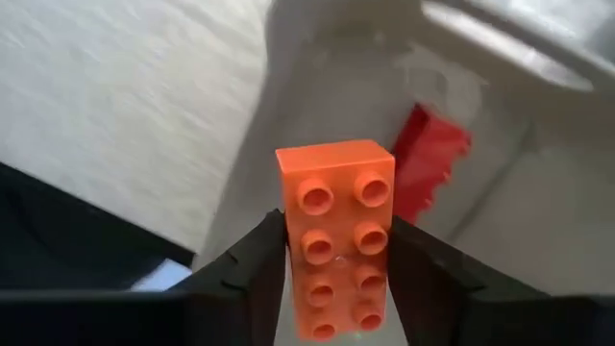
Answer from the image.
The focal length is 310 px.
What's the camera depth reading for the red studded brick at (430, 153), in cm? Roughly 15.2 centimetres
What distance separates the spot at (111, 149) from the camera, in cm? Roughly 19.4 centimetres
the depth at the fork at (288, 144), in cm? No fork in this image
